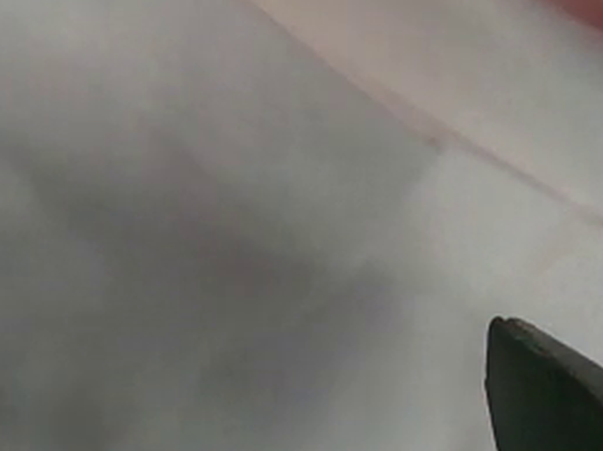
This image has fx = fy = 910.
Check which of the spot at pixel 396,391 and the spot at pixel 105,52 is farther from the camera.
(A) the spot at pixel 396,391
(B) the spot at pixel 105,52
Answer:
A
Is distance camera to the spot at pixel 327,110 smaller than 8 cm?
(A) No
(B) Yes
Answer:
A
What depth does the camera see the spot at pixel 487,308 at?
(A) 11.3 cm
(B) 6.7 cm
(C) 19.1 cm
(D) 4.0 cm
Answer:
C
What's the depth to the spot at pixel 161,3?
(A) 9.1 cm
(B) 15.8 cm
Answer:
B
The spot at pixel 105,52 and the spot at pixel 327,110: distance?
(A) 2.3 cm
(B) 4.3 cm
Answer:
B
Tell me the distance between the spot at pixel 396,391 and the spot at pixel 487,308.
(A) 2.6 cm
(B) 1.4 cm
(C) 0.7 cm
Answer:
A
